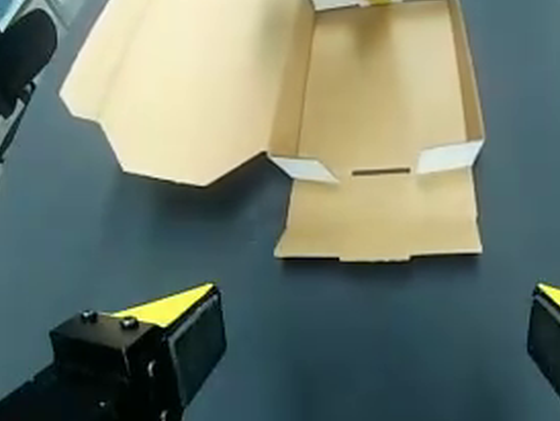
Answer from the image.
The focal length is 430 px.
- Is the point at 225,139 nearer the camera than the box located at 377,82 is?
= yes
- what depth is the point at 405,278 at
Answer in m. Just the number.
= 0.283
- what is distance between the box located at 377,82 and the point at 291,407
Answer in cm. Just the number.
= 27.5
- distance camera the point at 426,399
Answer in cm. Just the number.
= 24.6
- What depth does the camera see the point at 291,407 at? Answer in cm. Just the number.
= 27.2
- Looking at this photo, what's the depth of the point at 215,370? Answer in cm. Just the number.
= 29.9
